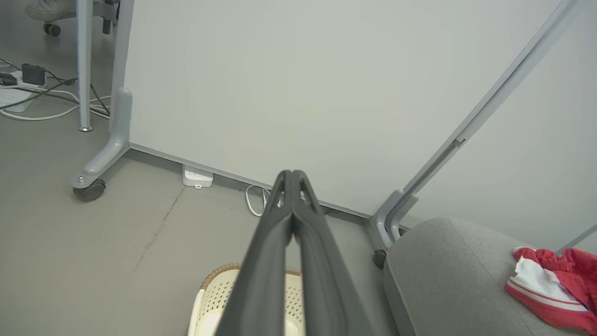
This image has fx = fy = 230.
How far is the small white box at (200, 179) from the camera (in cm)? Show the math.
Physical span ≈ 9.6 cm
Endpoints: (182, 174), (211, 183)
Apparent span = √((211 − 182)² + (183 − 174)²) = 30 px
Distance = focal length × physical span ÷ apparent span = 230 × 9.6 ÷ 30 = 73.6 cm
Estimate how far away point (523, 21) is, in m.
0.575
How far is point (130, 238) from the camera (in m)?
0.547
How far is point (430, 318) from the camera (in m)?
0.506
